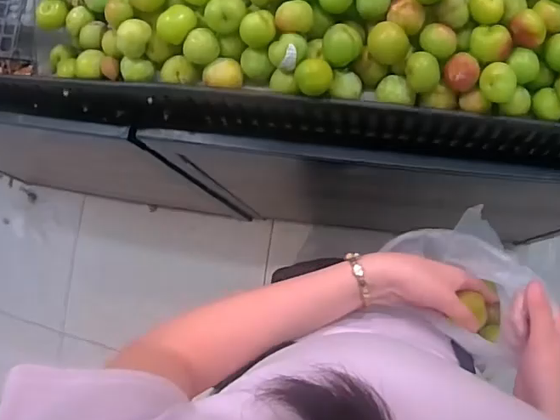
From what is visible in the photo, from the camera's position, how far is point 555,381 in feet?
1.18

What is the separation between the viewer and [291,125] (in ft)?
2.00

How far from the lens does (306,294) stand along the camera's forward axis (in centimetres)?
44.3

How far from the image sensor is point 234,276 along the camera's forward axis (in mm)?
1432

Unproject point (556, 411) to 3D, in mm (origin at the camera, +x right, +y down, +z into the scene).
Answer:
(213, 171, 354)

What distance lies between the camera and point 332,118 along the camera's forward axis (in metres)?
0.56

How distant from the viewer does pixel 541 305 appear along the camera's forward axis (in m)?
0.38

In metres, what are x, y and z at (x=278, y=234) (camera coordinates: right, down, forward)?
(-0.005, 0.067, 1.403)

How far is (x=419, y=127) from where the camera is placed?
553 millimetres

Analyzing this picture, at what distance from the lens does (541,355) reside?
365 mm

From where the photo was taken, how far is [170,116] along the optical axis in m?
0.61
